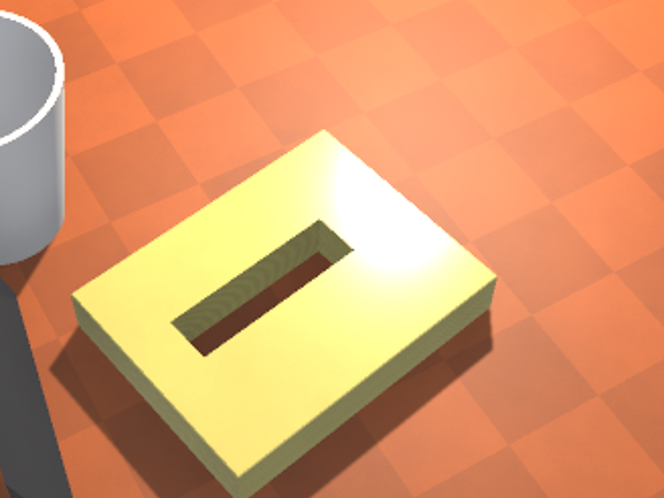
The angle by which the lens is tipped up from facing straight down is 36°.
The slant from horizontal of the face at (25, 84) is 82°.
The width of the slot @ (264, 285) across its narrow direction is 2 cm.
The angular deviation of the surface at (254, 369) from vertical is 90°.
